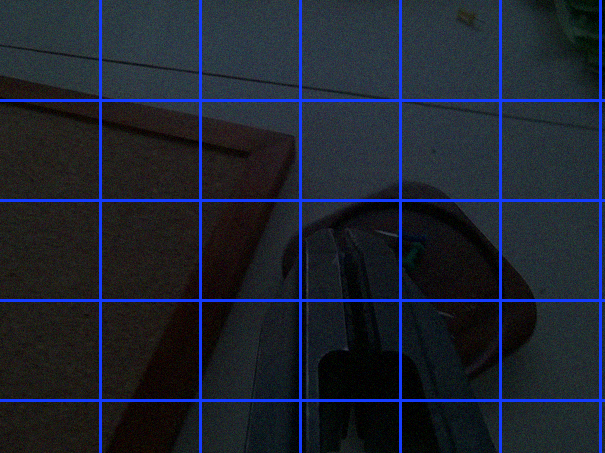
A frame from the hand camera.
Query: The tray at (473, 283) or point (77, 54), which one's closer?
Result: The tray at (473, 283).
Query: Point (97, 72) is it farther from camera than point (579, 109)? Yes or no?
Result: Yes.
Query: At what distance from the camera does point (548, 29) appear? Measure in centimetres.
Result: 23cm.
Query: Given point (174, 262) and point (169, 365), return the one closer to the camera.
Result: Point (169, 365).
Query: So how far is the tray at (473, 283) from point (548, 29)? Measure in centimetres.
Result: 19cm.
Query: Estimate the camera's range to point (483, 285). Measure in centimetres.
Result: 14cm.
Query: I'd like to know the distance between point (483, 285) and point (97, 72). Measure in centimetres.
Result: 26cm.
